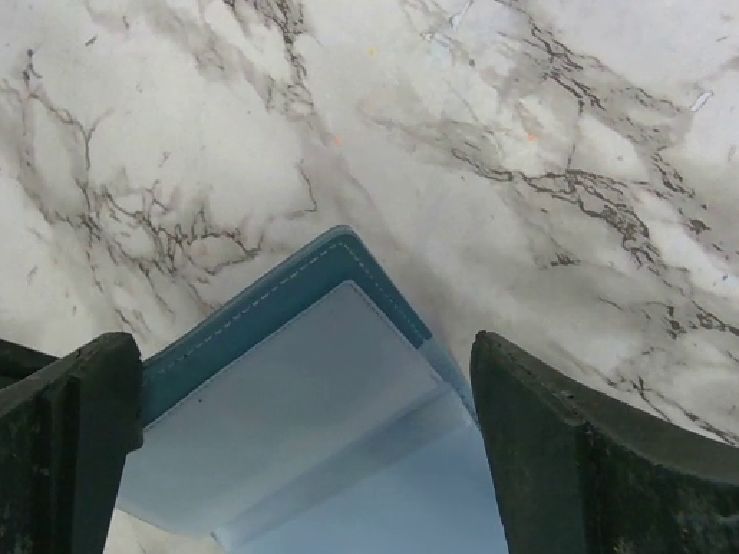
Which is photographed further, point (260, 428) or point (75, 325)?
point (75, 325)

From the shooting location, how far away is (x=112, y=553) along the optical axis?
0.252 meters

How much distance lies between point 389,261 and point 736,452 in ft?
0.448

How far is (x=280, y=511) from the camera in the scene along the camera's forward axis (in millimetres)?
209

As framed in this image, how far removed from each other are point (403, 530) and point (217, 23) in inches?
7.55

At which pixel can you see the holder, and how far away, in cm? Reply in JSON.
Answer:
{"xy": [316, 391], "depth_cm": 16.9}

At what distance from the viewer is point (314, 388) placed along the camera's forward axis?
6.60 inches

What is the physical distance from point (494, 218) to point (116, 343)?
4.64 inches

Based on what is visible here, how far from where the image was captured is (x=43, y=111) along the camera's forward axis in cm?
26.1

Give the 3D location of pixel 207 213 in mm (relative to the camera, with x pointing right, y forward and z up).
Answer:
(-62, 232, 24)

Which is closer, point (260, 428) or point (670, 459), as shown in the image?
point (670, 459)

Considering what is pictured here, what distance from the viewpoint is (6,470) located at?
85 millimetres

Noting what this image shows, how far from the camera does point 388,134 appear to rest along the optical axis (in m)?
0.207

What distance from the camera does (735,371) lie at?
17.5cm

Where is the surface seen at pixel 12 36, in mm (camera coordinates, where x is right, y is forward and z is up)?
(-162, 267, 109)

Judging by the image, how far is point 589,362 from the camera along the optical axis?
0.188m

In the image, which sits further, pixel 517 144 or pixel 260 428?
pixel 517 144

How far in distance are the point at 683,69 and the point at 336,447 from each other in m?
0.147
